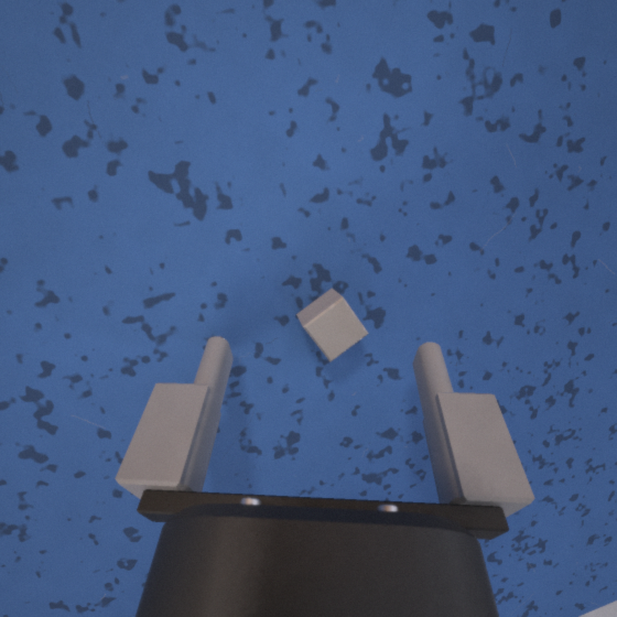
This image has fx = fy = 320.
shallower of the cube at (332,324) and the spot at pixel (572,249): cube at (332,324)
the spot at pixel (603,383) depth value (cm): 19
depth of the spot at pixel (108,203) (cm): 12
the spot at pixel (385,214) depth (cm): 14
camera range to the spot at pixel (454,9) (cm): 13
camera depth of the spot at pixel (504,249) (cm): 16
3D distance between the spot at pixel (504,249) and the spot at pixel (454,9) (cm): 10
